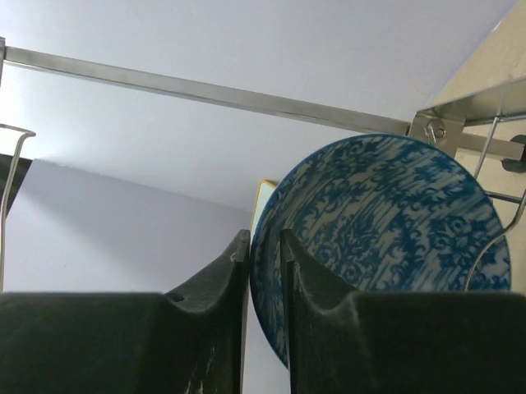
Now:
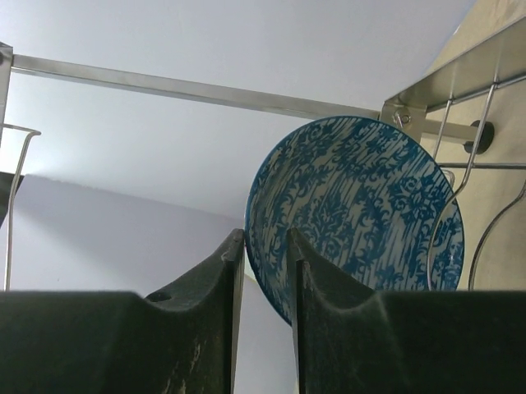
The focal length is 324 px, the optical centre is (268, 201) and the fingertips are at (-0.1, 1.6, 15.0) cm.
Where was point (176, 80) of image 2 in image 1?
[183, 79]
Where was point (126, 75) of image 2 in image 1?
[128, 73]
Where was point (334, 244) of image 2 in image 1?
[355, 269]
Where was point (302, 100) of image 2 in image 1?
[320, 106]
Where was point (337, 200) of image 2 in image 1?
[368, 222]
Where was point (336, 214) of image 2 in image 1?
[364, 238]
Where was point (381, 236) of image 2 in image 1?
[410, 273]
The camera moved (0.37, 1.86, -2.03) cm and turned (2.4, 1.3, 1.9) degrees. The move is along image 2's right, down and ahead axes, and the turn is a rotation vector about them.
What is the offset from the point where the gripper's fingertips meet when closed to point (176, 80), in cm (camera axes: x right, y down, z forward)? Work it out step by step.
Match in image 1: (183, 79)
Lens distortion: small
With the camera's turn undone = (183, 79) rotated by (-2.4, -1.3, -1.9) degrees = (173, 97)
Disparity in y = 97 - 80 = 17 px
Pixels from centre = 97 - 201 = -104 px
Depth = (focal length * move down - pixels from centre * move ahead) / disparity = (324 * 1.86 - (-104) * (-2.03)) / 17 = (602.64 - 211.12) / 17 = 391.52 / 17 = 23.0 cm
Right of the camera = (x - centre x) * depth / focal length = (176 - 268) * 23.0 / 324 = -6.5 cm
Down from the camera = (y - centre y) * depth / focal length = (80 - 201) * 23.0 / 324 = -8.6 cm
Offset = (right, down, depth) - fingertips = (-6.5, -8.6, 23.0) - (-0.1, 1.6, 15.0) = (-6.4, -10.2, 8.0) cm
Would the fingertips close on that exact spot? no
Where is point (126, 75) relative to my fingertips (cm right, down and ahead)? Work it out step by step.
Match in image 1: (128, 73)
Lens distortion: small
With the camera's turn undone = (128, 73) rotated by (-2.4, -1.3, -1.9) degrees = (117, 92)
Disparity in y = 92 - 75 = 17 px
Pixels from centre = 92 - 201 = -109 px
Depth = (focal length * move down - pixels from centre * move ahead) / disparity = (324 * 1.86 - (-109) * (-2.03)) / 17 = (602.64 - 221.27) / 17 = 381.37 / 17 = 22.4 cm
Right of the camera = (x - centre x) * depth / focal length = (126 - 268) * 22.4 / 324 = -9.8 cm
Down from the camera = (y - centre y) * depth / focal length = (75 - 201) * 22.4 / 324 = -8.7 cm
Offset = (right, down, depth) - fingertips = (-9.8, -8.7, 22.4) - (-0.1, 1.6, 15.0) = (-9.7, -10.3, 7.4) cm
Would the fingertips close on that exact spot? no
